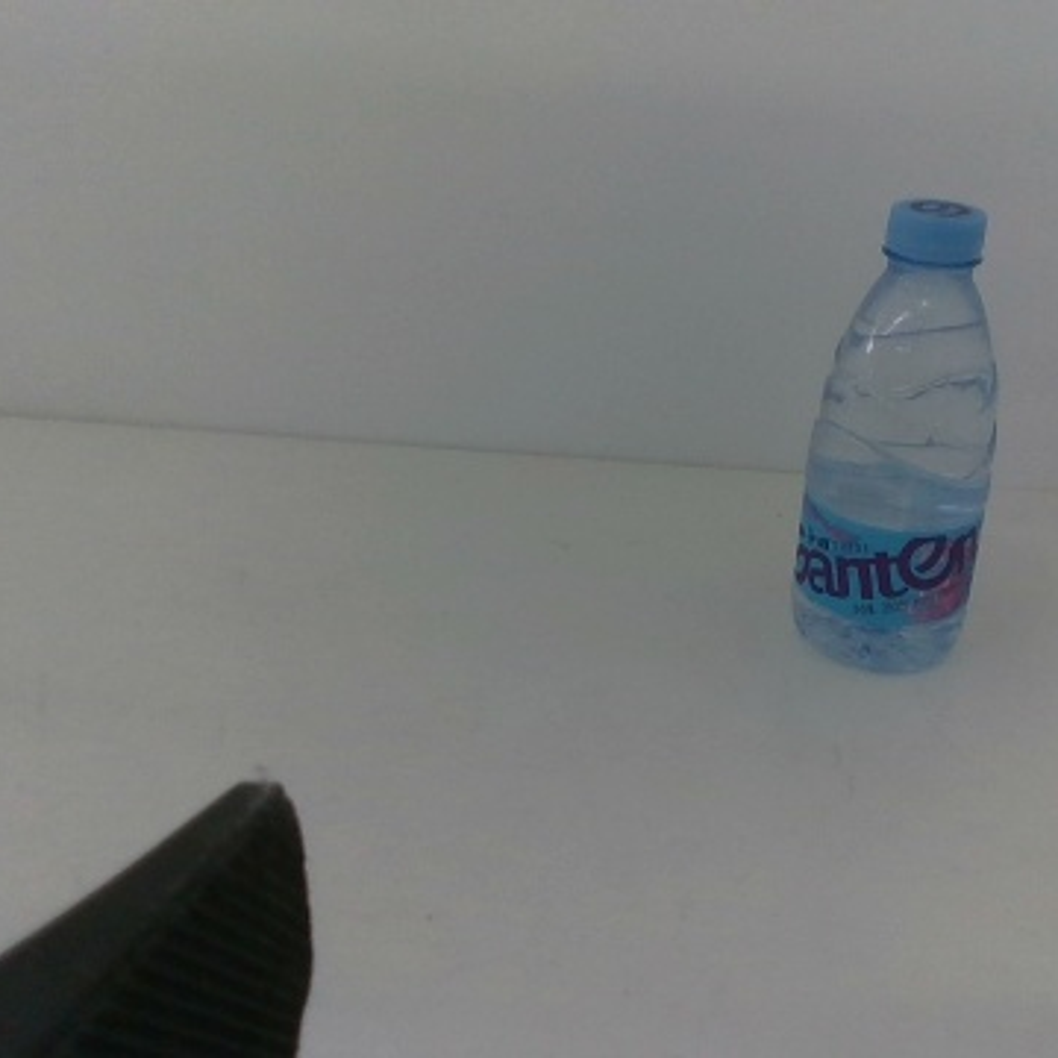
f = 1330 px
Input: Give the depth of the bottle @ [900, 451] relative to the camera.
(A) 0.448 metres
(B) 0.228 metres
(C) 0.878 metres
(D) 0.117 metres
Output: A
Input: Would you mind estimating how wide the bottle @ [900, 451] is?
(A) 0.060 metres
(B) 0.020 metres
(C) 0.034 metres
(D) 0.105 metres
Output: A
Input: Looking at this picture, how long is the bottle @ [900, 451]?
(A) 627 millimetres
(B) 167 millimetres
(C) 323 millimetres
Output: B
